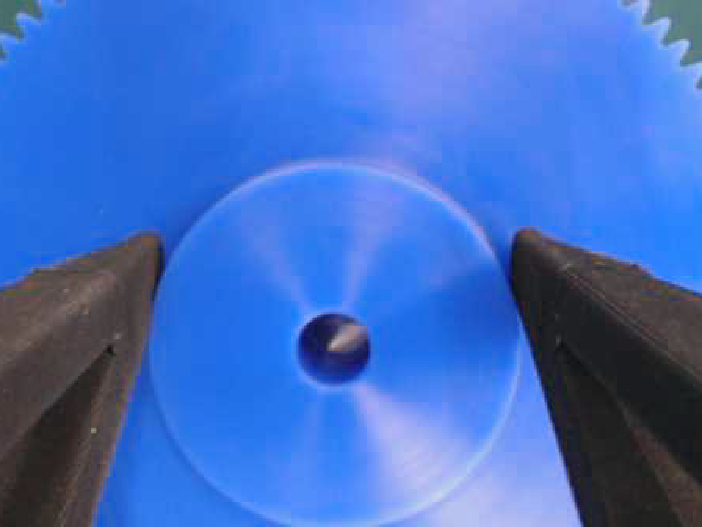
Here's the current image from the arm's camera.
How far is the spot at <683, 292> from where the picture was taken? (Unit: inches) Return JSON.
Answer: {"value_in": 5.1}
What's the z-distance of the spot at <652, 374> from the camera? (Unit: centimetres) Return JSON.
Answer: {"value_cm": 11.0}
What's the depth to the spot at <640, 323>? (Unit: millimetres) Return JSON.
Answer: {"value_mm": 116}
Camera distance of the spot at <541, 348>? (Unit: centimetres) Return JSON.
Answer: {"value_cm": 15.7}
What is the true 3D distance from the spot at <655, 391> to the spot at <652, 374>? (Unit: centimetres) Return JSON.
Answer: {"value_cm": 0.2}
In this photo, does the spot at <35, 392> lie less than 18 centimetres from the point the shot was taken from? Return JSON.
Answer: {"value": true}
